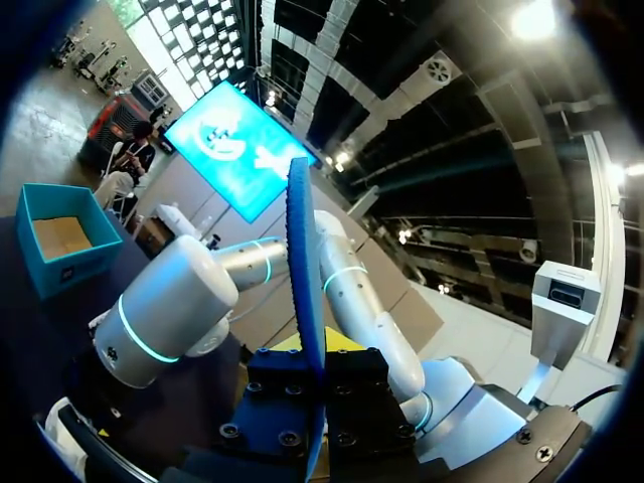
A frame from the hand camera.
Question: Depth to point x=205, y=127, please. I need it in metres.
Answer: 1.195 metres

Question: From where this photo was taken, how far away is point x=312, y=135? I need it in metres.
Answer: 6.833 metres

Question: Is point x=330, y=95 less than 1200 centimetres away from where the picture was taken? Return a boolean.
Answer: true

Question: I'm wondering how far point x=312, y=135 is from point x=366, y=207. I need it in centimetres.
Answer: 323.1 centimetres

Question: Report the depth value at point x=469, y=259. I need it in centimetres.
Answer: 528.6 centimetres

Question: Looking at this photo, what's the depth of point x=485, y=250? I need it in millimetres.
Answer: 4545 millimetres

